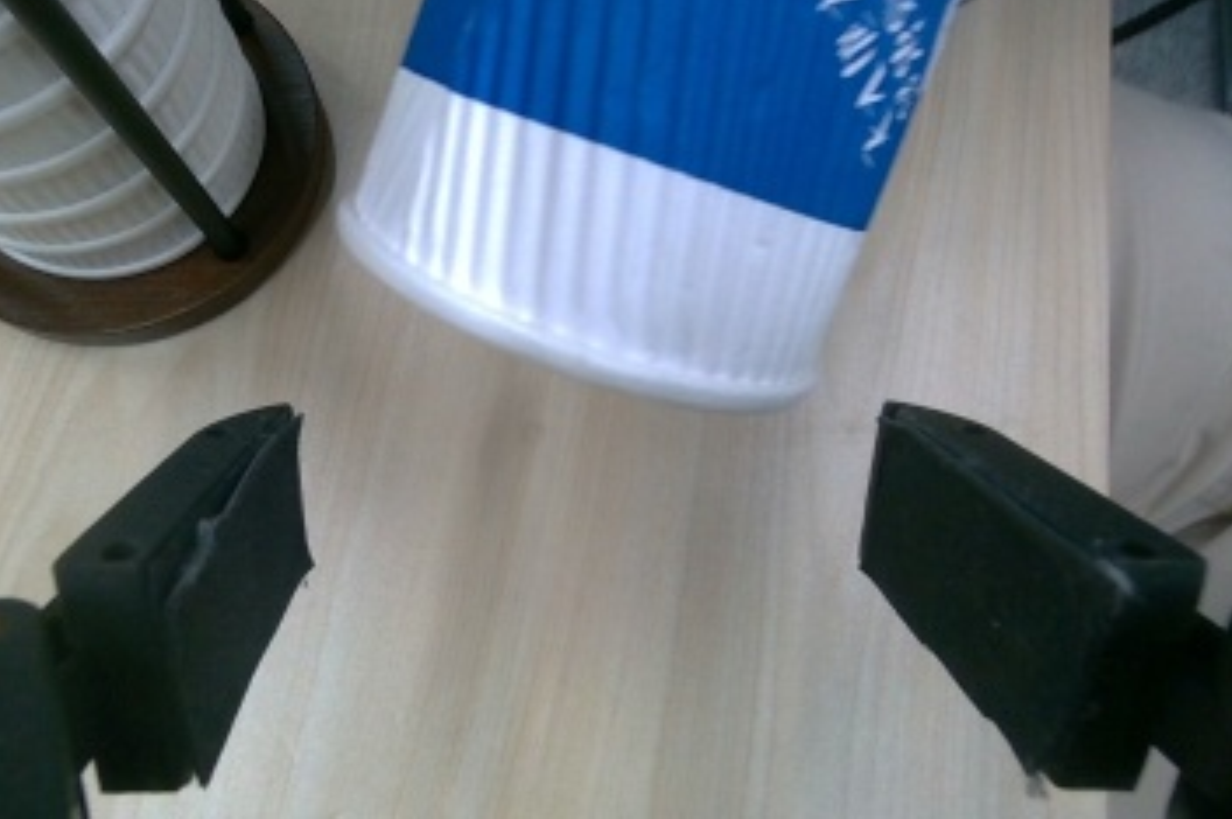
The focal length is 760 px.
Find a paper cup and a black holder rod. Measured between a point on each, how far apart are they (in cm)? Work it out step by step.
Paper cup: at (610, 201), depth ≈ 8.1 cm
Black holder rod: at (152, 152), depth ≈ 14.2 cm
Offset across the image ≈ 8.2 cm
Depth offset = 14.2 - 8.1 = 6.1 cm
Distance = √(offset across the image² + depth offset²) = √(8.2² + 6.1²) = 10.2 cm
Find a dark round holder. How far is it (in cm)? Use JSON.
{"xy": [141, 306], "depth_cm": 18.6}
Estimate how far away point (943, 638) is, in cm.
7.4
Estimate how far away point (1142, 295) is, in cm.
25.2
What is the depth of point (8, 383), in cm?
19.1
